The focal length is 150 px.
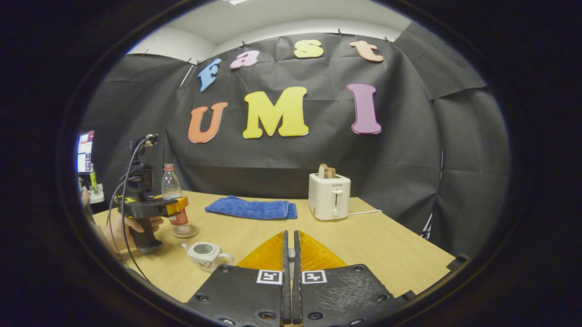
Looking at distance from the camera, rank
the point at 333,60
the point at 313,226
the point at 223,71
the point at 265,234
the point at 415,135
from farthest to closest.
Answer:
1. the point at 223,71
2. the point at 333,60
3. the point at 415,135
4. the point at 313,226
5. the point at 265,234

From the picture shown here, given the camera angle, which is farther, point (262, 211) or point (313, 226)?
point (262, 211)

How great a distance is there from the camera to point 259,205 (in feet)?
1.912

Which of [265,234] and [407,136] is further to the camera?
[407,136]

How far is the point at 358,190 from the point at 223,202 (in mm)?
656

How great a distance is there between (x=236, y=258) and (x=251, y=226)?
180mm

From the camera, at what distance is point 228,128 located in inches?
30.30

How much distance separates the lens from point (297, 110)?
2.289 ft

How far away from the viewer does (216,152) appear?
2.519 feet

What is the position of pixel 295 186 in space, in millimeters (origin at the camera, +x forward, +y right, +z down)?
(715, 16, 111)

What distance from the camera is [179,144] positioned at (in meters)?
0.813

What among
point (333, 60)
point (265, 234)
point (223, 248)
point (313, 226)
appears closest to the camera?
point (223, 248)

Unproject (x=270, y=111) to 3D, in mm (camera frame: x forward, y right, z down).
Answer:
(727, -119, -339)

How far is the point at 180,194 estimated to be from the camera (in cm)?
30.0

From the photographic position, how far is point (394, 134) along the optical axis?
0.564m

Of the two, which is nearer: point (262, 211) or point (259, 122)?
point (262, 211)

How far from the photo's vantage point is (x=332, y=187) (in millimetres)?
454

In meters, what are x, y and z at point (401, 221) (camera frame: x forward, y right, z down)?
(0.556, 0.571, 0.326)

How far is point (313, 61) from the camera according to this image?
699 millimetres

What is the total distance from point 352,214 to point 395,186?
0.307m

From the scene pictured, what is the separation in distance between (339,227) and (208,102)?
45.02 inches

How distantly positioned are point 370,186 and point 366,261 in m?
0.501

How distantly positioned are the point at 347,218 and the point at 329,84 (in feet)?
2.439
